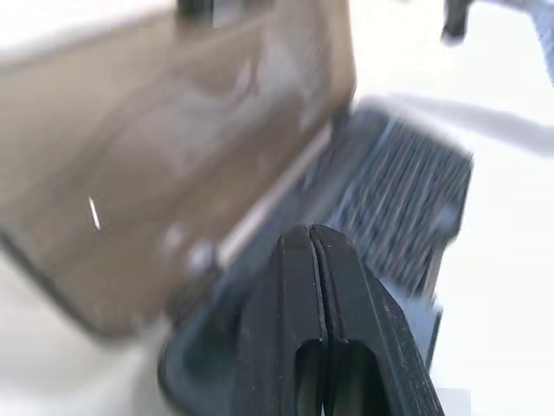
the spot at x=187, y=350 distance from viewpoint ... 12.2 centimetres
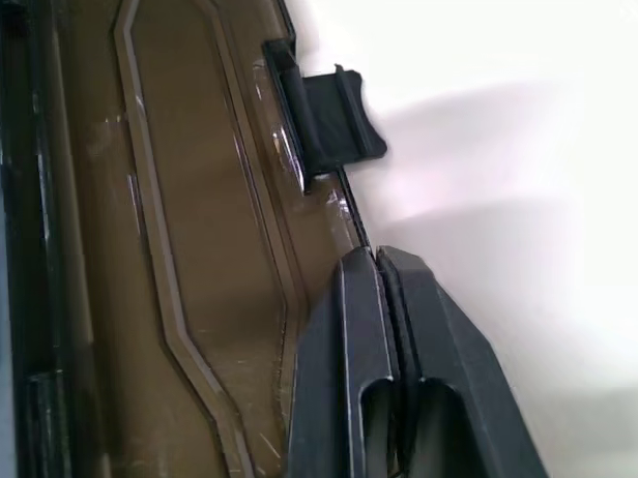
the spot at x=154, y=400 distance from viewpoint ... 8.8 centimetres
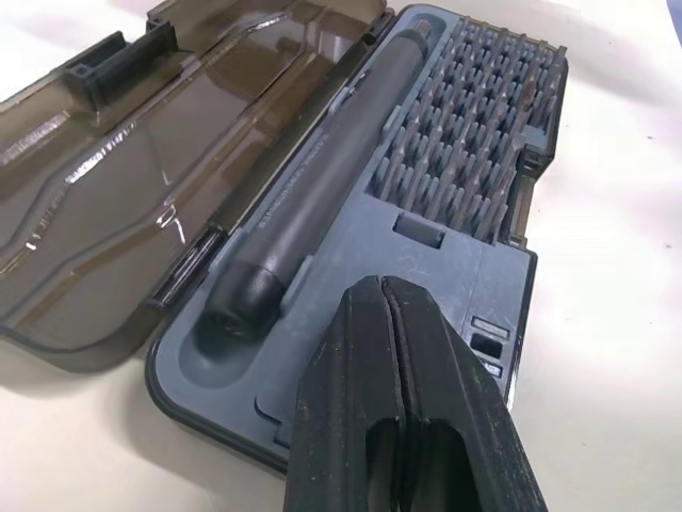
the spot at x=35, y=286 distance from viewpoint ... 10.5 centimetres
